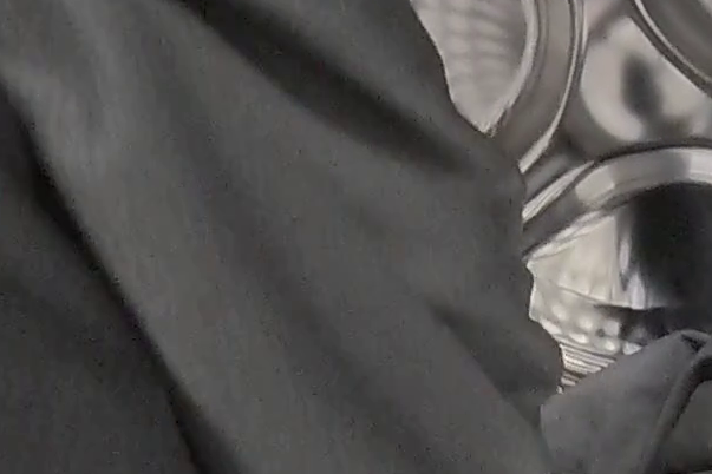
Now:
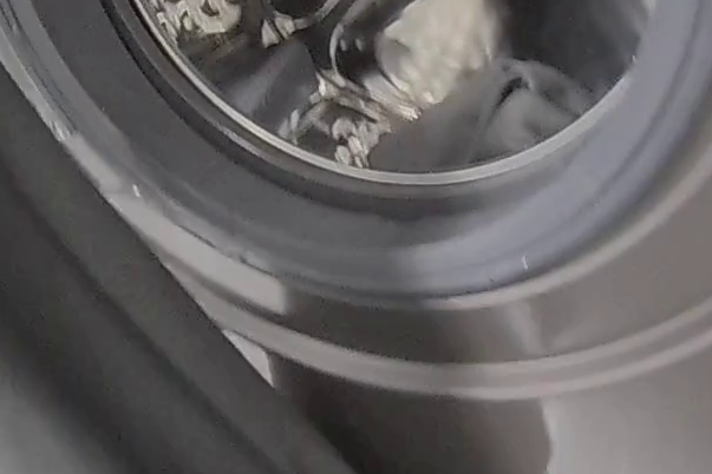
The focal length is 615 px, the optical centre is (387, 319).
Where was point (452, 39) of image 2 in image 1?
[599, 276]
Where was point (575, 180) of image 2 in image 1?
out of view
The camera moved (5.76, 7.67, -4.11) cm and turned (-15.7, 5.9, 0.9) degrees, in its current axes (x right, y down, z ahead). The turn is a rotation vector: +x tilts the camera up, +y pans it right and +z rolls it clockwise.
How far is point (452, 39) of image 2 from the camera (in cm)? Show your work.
In image 1: (599, 276)
Lens distortion: too large to triangulate
Estimated depth ≈ 51.1 cm
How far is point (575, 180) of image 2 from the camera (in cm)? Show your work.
In image 1: out of view, so can't triangulate
Estimated depth ≈ 21.7 cm
